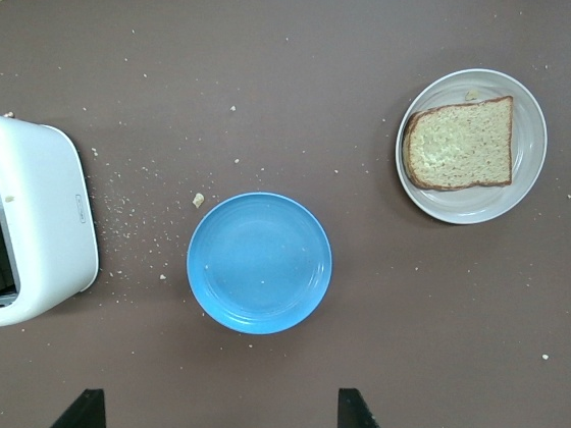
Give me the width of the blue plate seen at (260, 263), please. About 7.8 in.
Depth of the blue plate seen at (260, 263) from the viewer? About 22.0 in from the camera.
